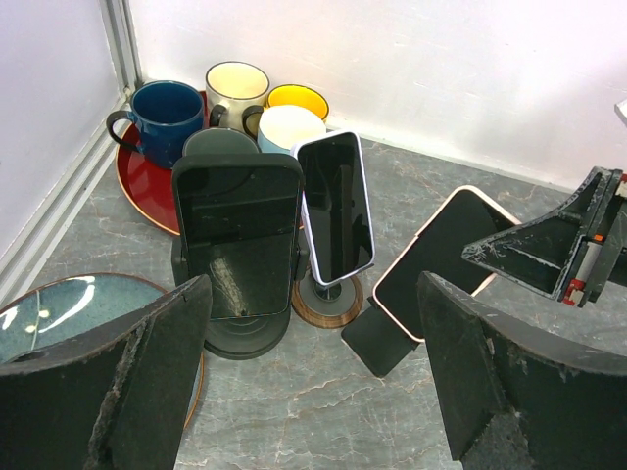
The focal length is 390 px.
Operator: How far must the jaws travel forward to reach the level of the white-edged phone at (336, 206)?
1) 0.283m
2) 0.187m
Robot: 2) 0.187m
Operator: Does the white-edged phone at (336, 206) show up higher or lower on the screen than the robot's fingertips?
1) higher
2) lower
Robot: 1) higher
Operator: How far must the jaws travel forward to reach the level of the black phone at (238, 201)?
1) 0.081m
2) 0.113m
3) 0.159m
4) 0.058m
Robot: 1) 0.081m
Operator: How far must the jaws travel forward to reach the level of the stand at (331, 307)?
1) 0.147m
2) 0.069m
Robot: 1) 0.147m
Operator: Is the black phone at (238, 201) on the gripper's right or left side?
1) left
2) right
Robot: 1) left
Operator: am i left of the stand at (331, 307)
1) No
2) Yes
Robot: 2) Yes
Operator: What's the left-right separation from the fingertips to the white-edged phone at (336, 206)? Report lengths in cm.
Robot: Right by 1.9cm
